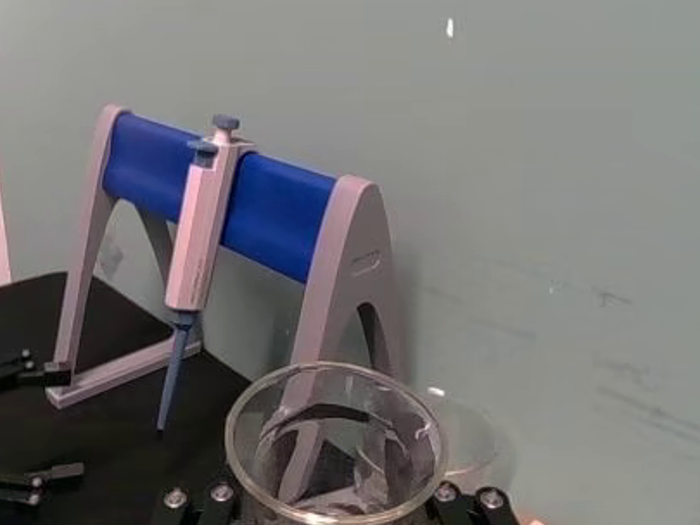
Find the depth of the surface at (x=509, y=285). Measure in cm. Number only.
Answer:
46
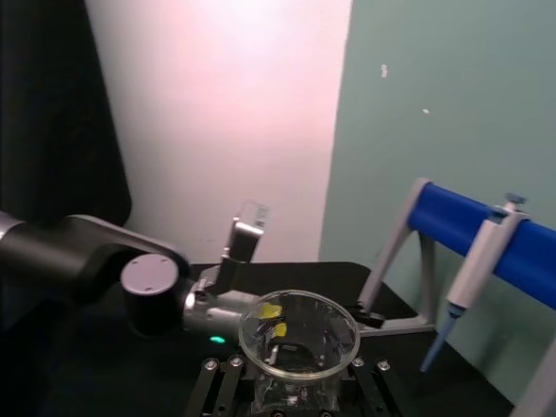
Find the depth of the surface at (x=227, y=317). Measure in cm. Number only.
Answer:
39
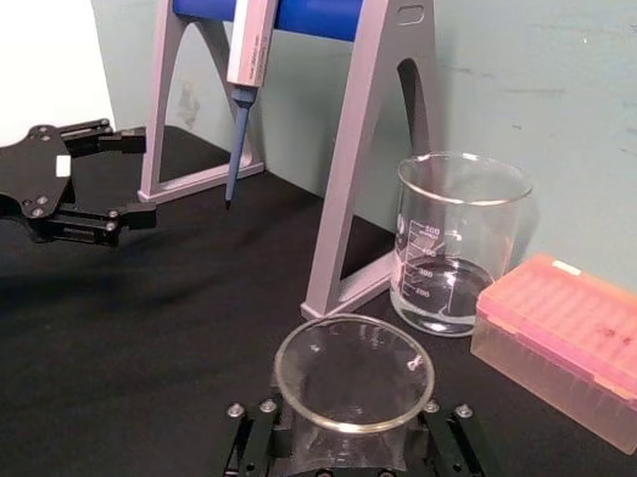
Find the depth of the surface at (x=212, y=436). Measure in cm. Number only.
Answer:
29
